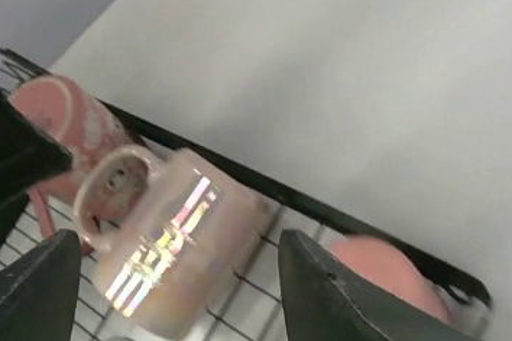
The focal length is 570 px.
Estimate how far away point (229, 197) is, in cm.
38.1
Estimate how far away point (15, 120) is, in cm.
28.9
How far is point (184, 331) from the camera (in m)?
0.399
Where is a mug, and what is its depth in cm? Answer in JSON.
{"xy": [197, 223], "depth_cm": 38.1}
